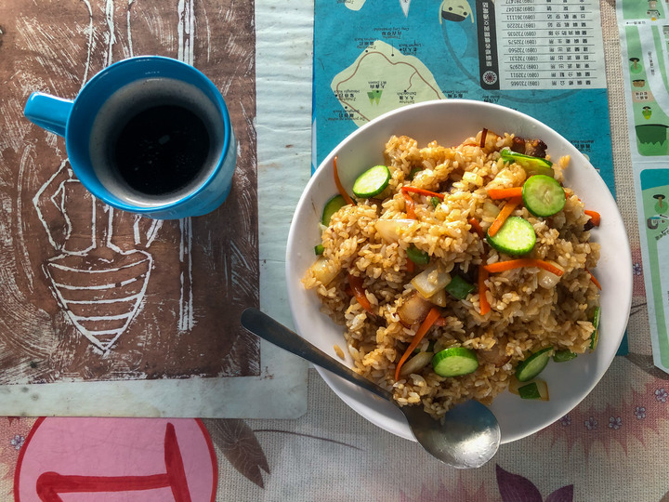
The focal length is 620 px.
**Question:** Find the depth of the metal spoon at (433,435). Give it in cm.
**Answer:** approx. 39.4 cm

**Question:** What distance separates the metal spoon at (433,435) from the bowl of fried rice at (462,267) in cm?
**Answer:** approx. 11.1 cm

**Question:** distance from camera to the white ceramic bowl at (453,133) in cm?
**Answer:** approx. 41.7 cm

